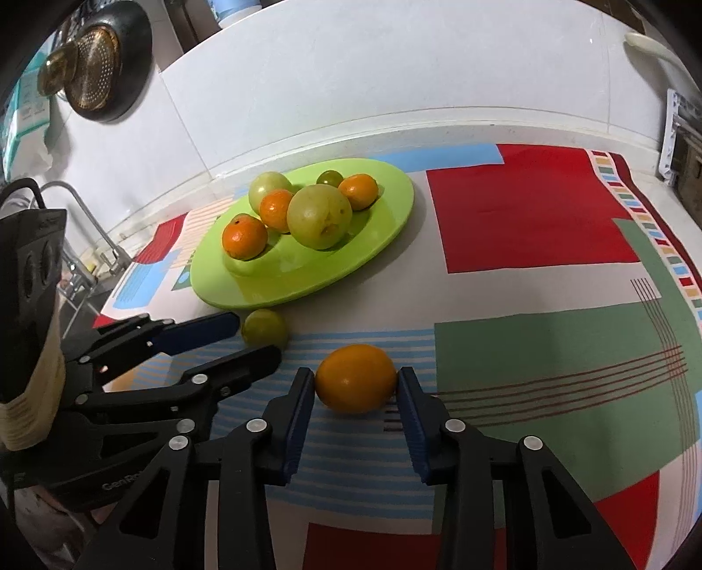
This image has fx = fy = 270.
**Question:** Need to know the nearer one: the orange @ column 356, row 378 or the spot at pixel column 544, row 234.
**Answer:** orange @ column 356, row 378

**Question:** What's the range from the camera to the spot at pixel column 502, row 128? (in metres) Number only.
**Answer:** 0.230

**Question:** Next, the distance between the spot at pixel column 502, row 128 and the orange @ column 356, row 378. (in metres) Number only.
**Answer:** 0.312

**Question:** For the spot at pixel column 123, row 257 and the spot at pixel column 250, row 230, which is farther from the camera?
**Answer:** spot at pixel column 123, row 257

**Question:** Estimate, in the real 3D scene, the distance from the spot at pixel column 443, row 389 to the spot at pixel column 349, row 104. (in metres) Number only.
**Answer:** 0.305

